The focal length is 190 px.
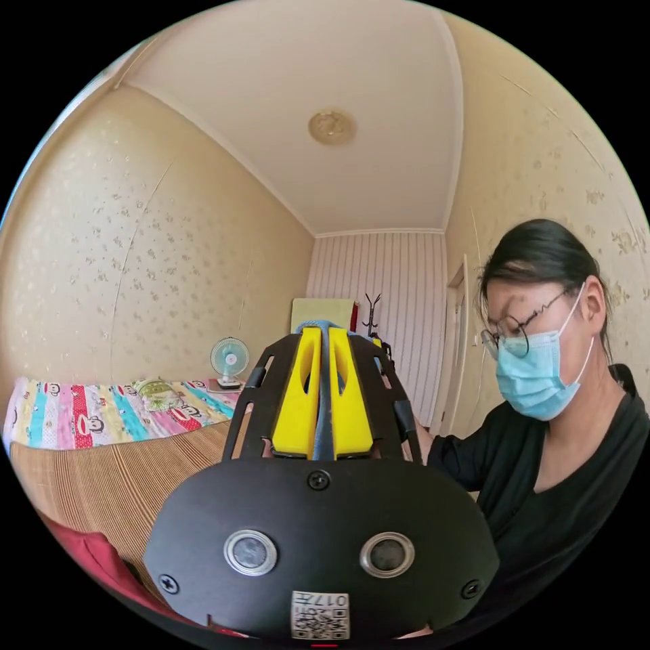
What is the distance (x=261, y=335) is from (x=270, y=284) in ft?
2.514

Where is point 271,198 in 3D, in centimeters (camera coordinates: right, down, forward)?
(-85.7, -201.9, 238.9)

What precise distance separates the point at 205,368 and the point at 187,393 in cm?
55.8

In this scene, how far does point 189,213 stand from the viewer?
1430 millimetres

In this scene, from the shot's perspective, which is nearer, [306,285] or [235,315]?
[235,315]

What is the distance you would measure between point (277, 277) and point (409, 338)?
2274mm

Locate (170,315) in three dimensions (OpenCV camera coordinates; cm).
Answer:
(-153.0, -16.4, 148.2)

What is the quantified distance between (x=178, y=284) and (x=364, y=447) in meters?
2.153

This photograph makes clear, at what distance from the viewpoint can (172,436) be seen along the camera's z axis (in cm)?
78.1

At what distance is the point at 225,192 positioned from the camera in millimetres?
1726

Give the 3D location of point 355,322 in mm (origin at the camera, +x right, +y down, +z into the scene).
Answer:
(443, -163, 3089)

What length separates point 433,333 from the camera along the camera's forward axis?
2.700 meters

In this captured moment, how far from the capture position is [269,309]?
2.797 m

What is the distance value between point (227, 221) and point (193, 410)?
2.058 m

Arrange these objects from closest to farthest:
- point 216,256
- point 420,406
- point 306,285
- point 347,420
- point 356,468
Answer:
point 356,468
point 347,420
point 216,256
point 420,406
point 306,285

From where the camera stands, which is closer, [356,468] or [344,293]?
[356,468]

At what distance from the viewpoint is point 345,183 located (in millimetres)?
2125

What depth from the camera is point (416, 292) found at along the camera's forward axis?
280.2 cm

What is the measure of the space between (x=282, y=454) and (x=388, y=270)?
327.3 cm

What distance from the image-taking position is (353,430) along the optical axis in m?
0.066

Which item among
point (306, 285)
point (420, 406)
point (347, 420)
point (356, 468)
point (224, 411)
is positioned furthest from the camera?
point (306, 285)

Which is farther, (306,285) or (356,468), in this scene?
(306,285)

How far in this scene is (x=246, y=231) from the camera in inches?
85.38
